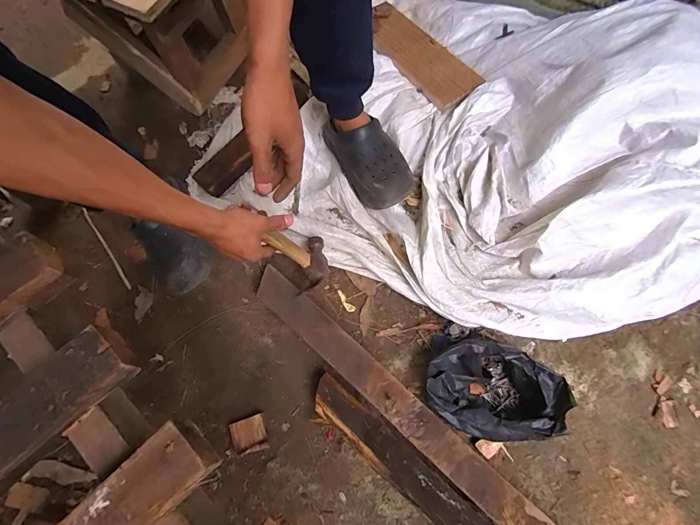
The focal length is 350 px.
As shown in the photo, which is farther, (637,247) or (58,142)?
(637,247)

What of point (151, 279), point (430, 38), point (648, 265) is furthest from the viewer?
point (430, 38)

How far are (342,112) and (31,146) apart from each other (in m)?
0.508

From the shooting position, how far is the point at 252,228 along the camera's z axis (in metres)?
0.488

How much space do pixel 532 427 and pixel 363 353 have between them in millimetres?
277

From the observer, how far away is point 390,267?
2.226 feet

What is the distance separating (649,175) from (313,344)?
0.615 meters

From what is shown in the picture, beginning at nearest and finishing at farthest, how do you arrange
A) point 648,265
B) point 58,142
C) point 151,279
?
1. point 58,142
2. point 648,265
3. point 151,279

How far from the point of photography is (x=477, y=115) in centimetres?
75.0

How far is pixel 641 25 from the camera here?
0.632 m

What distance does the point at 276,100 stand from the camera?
347 millimetres

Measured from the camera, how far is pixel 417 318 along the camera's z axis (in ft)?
2.186

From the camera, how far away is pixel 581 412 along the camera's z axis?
23.67 inches

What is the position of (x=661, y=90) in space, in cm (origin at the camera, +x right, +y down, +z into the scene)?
(51.9, -28.7, 59.1)

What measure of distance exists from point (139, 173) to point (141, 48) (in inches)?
22.57

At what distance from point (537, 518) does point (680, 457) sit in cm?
27.5

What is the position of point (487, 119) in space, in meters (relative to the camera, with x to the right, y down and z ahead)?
(0.289, -0.301, 0.745)

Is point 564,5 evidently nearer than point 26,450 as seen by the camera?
No

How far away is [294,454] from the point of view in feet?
1.961

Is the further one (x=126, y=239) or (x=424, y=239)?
(x=126, y=239)

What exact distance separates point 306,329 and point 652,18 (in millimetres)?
821

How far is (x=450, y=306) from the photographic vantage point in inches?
24.48

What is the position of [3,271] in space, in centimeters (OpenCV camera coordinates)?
(-37.2, 1.0, 38.1)
